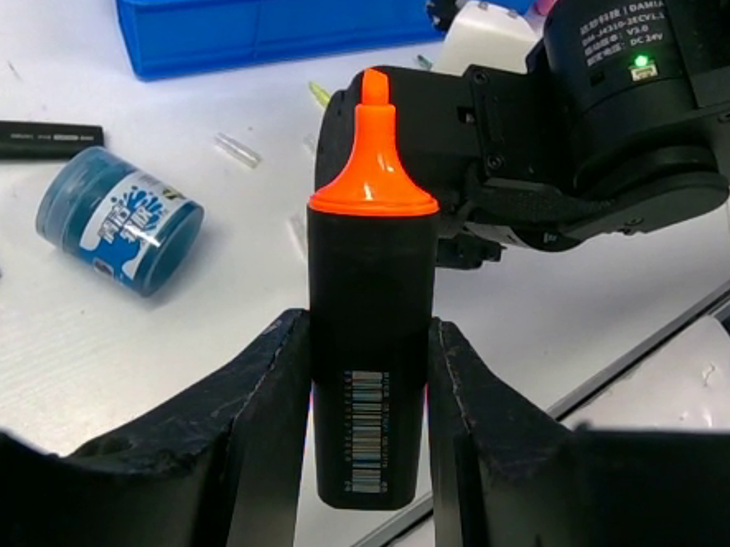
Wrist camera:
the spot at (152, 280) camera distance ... 37.8 centimeters.
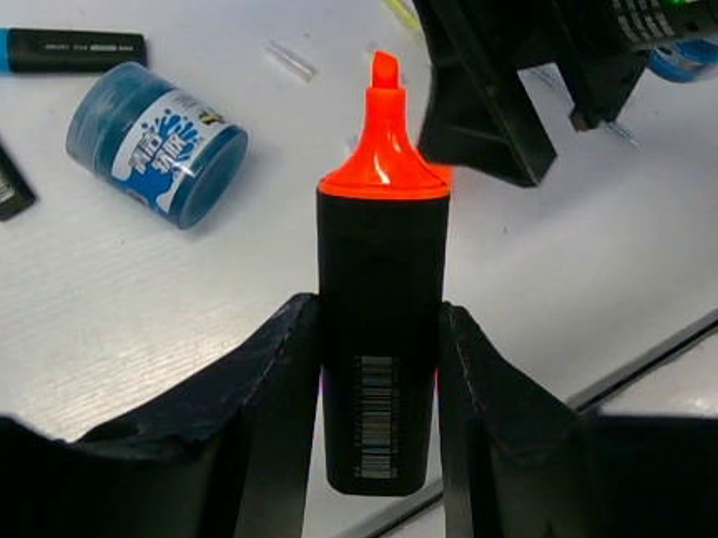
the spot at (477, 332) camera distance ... 11.7 centimeters.
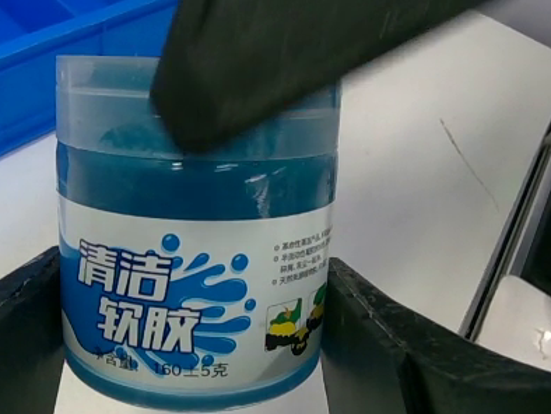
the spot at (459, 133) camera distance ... 50.0 centimeters.
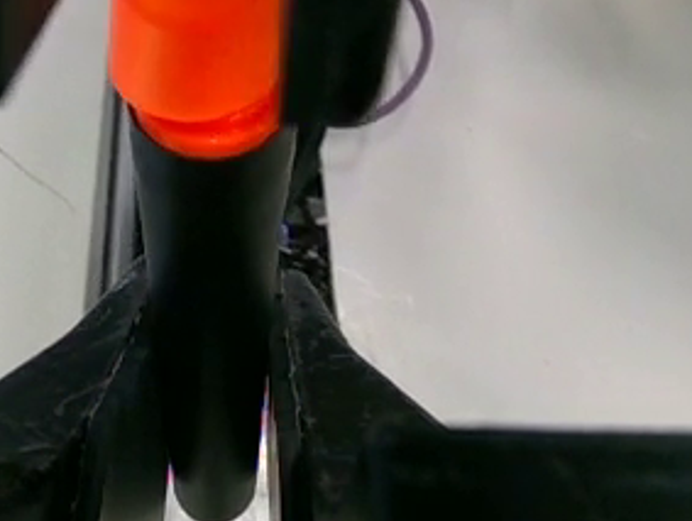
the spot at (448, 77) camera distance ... 67.8 centimeters.
